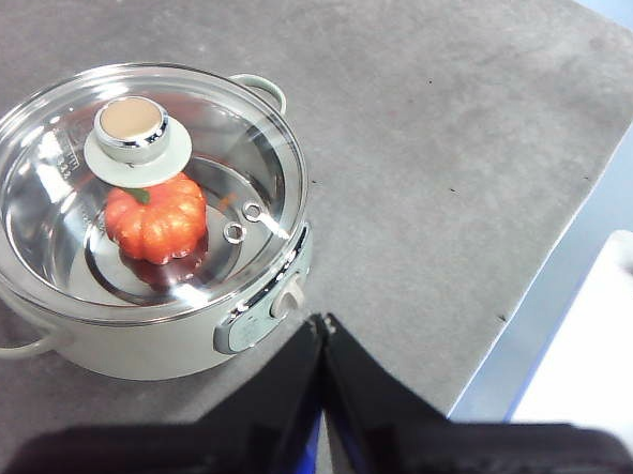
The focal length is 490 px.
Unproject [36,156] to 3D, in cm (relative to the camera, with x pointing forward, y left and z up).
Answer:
(38.9, 22.1, 6.4)

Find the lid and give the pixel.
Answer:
(132,188)

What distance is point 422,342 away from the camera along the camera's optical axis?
46.3cm

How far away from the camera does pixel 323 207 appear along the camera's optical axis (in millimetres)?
536

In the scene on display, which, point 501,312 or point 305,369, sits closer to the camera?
point 305,369

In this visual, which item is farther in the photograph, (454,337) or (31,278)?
(454,337)

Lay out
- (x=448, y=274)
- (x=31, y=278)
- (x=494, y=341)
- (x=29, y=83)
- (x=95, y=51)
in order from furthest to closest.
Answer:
(x=95, y=51), (x=29, y=83), (x=448, y=274), (x=494, y=341), (x=31, y=278)

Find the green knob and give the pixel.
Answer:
[132, 132]

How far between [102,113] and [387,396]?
0.991 ft

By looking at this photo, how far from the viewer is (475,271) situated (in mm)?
509

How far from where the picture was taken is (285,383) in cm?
9.2

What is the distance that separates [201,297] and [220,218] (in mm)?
175

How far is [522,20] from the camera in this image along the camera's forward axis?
2.472 feet

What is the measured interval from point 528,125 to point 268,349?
1.458 feet

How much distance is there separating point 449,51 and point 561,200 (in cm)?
27.7

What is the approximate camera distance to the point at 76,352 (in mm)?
370

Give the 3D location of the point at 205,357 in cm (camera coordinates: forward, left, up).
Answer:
(38.1, 8.7, -9.4)

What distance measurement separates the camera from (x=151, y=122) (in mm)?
322

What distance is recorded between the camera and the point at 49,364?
16.91 inches
